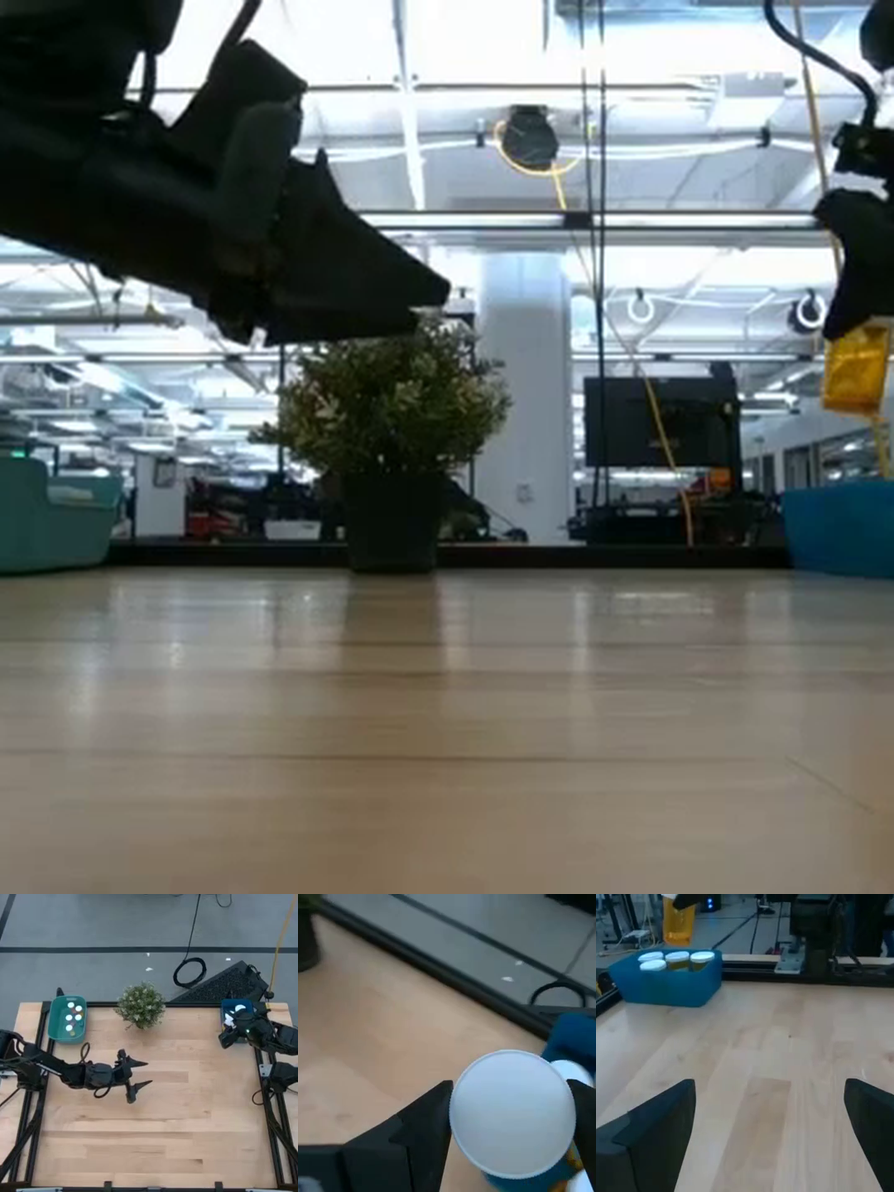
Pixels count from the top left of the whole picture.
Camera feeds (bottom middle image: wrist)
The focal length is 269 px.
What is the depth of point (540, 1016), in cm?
32.9
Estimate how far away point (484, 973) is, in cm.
158.6
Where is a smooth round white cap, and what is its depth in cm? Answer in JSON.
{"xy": [513, 1111], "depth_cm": 9.3}
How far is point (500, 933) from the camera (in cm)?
180.6
